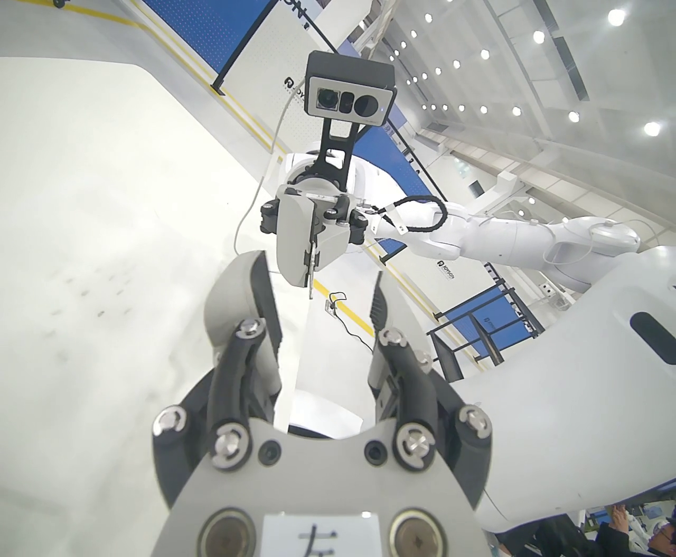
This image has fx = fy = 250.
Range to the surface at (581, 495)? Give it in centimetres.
27.1 centimetres.

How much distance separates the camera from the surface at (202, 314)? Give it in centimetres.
32.4 centimetres.

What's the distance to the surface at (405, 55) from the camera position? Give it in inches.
230.3 inches.

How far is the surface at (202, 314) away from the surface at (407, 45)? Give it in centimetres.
810.3 centimetres.

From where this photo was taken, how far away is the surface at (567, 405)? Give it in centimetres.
29.1 centimetres.

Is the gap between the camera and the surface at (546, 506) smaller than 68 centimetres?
Yes.

